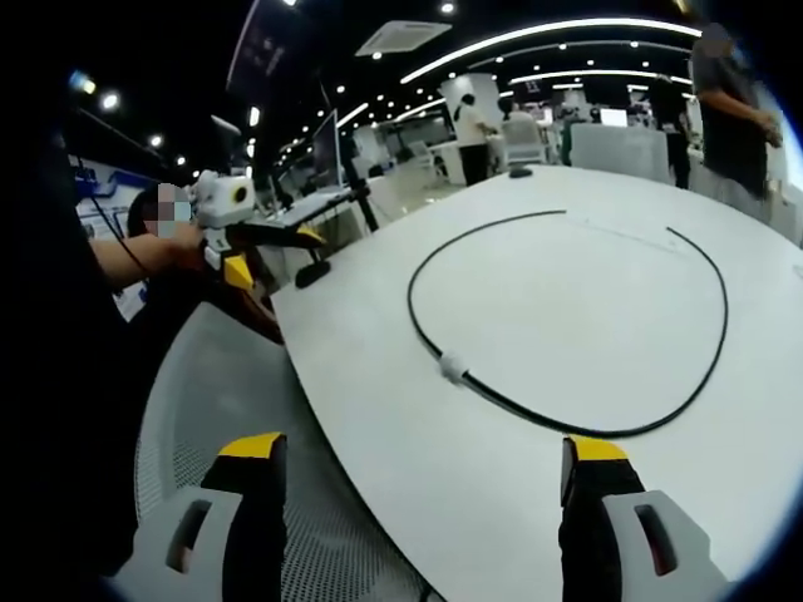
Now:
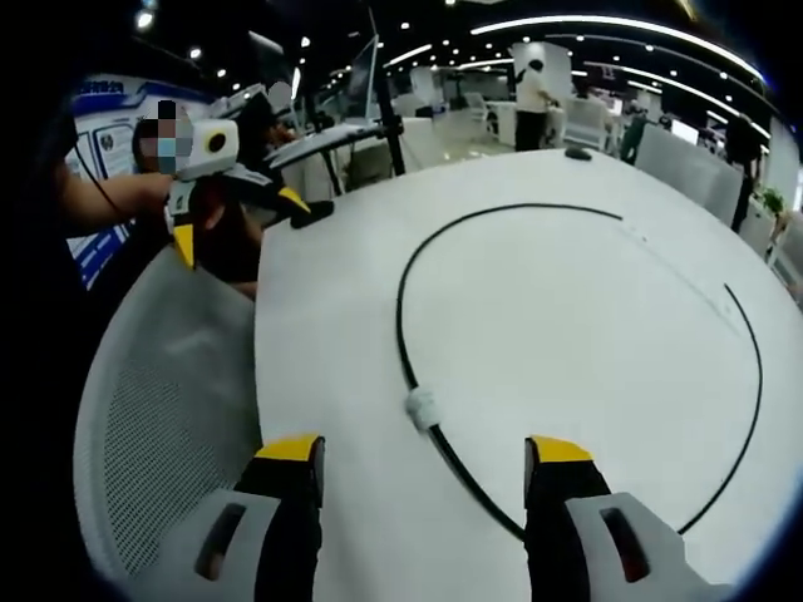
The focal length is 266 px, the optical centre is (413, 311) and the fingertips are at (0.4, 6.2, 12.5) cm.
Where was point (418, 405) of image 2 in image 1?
[449, 362]
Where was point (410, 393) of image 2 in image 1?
[439, 360]
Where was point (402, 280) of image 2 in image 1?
[408, 297]
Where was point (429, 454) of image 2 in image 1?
[467, 396]
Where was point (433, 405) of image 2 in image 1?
[459, 358]
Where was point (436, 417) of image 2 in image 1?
[464, 365]
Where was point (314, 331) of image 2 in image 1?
[349, 350]
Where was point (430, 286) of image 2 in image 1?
[431, 297]
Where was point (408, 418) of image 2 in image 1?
[444, 379]
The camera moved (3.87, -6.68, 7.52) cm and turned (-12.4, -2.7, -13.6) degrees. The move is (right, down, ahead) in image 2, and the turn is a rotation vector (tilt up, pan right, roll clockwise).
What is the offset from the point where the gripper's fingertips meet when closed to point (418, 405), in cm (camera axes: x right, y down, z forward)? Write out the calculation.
Same point in image 1: (449, 362)
Lens distortion: small
Corrected for the turn = (449, 362) rotated by (12.4, 2.7, 13.6) degrees = (455, 313)
Shift in y = 313 − 405 = -92 px
Pixels from centre = 313 − 311 = 2 px
Depth = (focal length × move down − pixels from centre × move ahead) ÷ shift = (266 × (-6.68) − 2 × 7.52) ÷ (-92) = (-1776.88 − 15.04) ÷ (-92) = -1791.92 ÷ (-92) = 19.5 cm
Right of the camera ≈ 0.4 cm
Down from the camera ≈ 7.3 cm
Offset = (right, down, depth) − fingertips = (0.4, 7.3, 19.5) − (0.4, 6.2, 12.5) = (0.0, 1.1, 7.0) cm
Between the fingers? no
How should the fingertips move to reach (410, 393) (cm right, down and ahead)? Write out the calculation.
Same point in image 1: (439, 360)
Lens distortion: small
Corrected for the turn = (439, 360) rotated by (12.4, 2.7, 13.6) degrees = (446, 309)
Shift in y = 309 − 393 = -84 px
Pixels from centre = 309 − 311 = -2 px
Depth = (focal length × move down − pixels from centre × move ahead) ÷ shift = (266 × (-6.68) − (-2) × 7.52) ÷ (-84) = (-1776.88 − (-15.04)) ÷ (-84) = -1761.84 ÷ (-84) = 21.0 cm
Right of the camera ≈ -0.2 cm
Down from the camera ≈ 6.7 cm
Offset = (right, down, depth) − fingertips = (-0.2, 6.7, 21.0) − (0.4, 6.2, 12.5) = (-0.6, 0.5, 8.5) cm
Between the fingers? no
